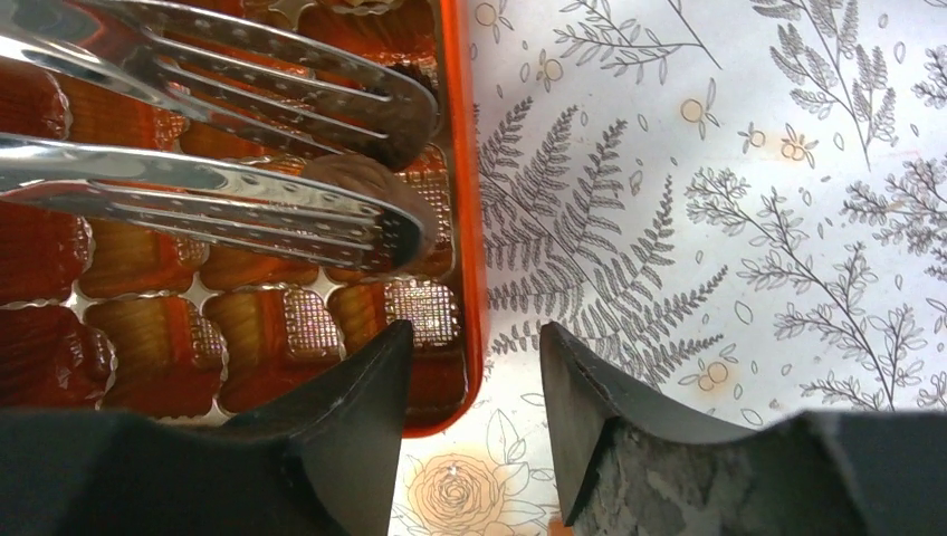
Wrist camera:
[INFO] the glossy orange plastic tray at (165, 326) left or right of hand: left
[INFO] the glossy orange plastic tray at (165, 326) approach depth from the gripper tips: 1.8 cm
